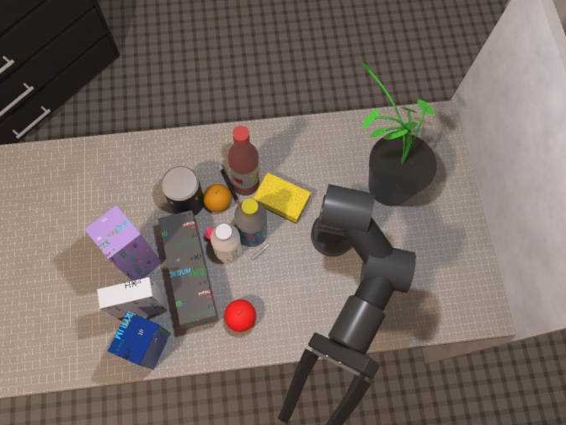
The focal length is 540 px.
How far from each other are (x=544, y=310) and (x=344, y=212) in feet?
1.41

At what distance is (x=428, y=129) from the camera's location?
123.5 cm

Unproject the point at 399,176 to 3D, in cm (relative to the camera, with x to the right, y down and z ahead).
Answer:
(22.9, -7.0, 106.1)

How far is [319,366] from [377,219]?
2.360 ft

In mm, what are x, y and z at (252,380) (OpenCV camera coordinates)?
(-96, 524, 1676)

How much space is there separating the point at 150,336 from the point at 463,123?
2.682ft

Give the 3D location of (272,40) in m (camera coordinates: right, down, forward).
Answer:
(-0.041, -0.674, 2.104)

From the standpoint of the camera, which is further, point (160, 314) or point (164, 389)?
point (164, 389)

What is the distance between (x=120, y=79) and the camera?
202.6 cm

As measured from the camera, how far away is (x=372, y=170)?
41.89 inches

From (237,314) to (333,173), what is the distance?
0.38 meters

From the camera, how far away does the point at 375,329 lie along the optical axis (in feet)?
2.79

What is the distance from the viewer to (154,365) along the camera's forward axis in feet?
3.39

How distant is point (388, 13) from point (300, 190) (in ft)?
4.35

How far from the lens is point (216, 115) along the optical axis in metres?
1.99

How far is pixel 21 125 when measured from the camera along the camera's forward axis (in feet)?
6.13

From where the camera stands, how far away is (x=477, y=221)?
1163 millimetres

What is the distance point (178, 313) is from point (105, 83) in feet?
4.27

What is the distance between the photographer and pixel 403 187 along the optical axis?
3.457 feet

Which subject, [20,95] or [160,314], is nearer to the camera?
[160,314]
